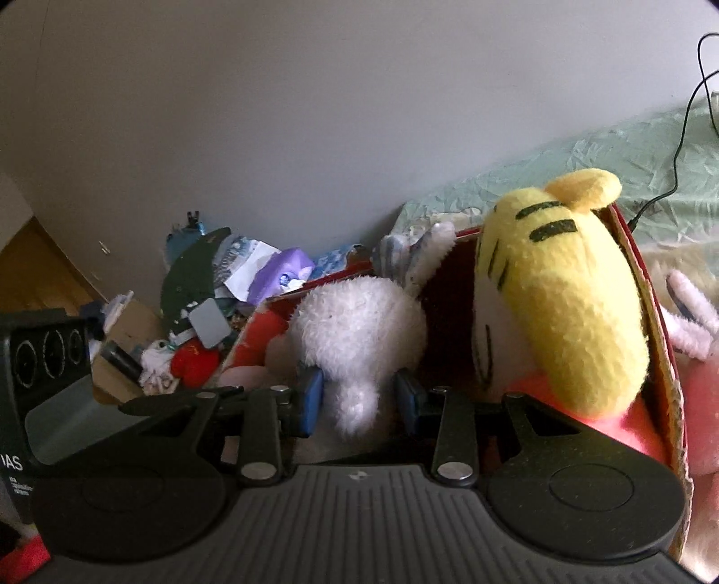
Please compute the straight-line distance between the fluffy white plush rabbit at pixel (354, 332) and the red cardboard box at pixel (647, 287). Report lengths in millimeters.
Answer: ~112 millimetres
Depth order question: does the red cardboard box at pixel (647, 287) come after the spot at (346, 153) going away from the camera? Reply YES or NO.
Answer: NO
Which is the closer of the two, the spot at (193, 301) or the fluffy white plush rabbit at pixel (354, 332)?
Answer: The fluffy white plush rabbit at pixel (354, 332)
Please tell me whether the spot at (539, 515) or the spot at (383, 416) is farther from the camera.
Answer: The spot at (383, 416)
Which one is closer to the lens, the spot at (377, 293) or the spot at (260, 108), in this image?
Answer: The spot at (377, 293)
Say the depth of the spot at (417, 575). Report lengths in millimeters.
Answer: ~34 millimetres
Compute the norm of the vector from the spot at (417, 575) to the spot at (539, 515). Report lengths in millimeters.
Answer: ~24 millimetres
